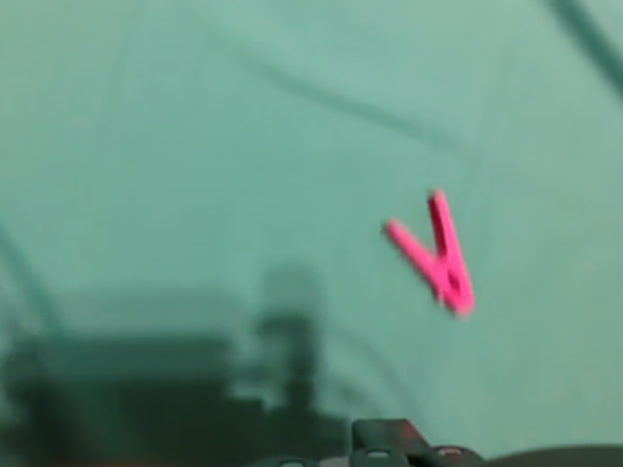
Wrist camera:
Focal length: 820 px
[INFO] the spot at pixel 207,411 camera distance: 372mm
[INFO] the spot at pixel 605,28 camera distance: 422mm
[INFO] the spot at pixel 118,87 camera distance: 361mm
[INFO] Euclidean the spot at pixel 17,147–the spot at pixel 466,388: 240mm
